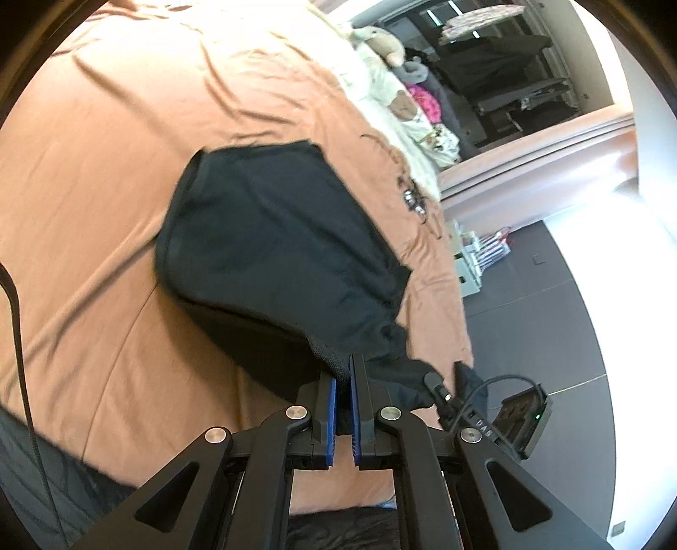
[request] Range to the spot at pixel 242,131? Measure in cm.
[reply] 29.9 centimetres
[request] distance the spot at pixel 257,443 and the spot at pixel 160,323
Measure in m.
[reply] 0.154 metres
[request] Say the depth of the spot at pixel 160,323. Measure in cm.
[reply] 16.3 centimetres
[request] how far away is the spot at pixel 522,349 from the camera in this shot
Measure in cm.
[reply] 127.1 centimetres
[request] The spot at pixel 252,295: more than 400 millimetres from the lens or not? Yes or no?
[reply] no
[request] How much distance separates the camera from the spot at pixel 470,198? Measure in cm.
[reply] 154.7 centimetres
